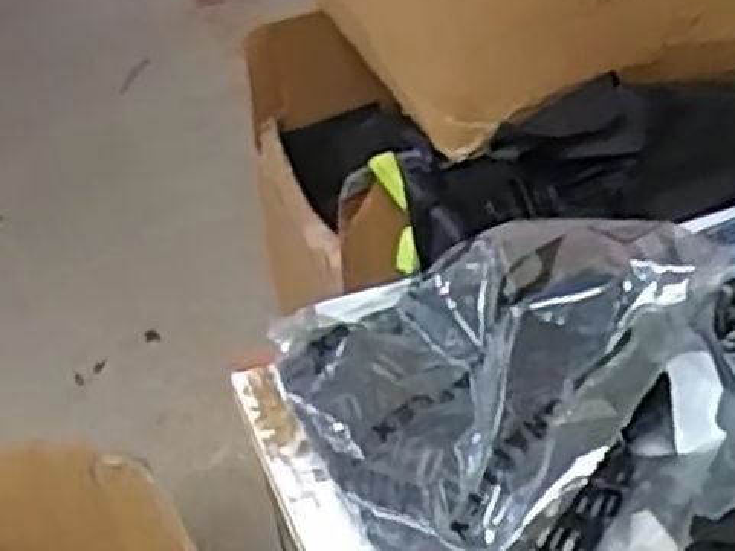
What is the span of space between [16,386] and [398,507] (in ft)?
4.725

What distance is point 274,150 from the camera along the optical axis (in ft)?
5.110

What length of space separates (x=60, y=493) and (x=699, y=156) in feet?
2.095

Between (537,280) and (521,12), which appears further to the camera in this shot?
(521,12)

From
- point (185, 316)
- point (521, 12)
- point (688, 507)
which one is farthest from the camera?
point (185, 316)

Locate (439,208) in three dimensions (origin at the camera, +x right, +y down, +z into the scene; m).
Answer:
(0.070, -0.065, 1.120)

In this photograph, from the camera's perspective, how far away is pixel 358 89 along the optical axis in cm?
154.5

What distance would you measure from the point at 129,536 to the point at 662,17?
70.0cm

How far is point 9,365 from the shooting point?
194.3 centimetres

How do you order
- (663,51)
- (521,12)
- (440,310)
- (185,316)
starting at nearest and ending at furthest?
(440,310)
(663,51)
(521,12)
(185,316)

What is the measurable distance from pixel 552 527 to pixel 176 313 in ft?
4.411

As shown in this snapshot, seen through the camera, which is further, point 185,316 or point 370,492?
point 185,316

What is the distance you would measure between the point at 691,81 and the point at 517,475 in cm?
69.3

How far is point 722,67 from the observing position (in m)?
1.163

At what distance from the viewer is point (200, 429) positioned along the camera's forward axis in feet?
5.447

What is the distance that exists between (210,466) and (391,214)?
0.608 m

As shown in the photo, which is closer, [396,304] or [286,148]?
[396,304]

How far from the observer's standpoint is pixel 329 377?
0.700m

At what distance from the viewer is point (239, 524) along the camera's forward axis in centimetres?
160.0

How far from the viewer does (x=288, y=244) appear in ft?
4.495

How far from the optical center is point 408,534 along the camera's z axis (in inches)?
23.72

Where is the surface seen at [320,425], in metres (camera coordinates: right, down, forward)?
(-0.028, 0.090, 0.686)

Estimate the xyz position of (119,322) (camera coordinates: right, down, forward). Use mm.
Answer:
(-419, 80, 1933)
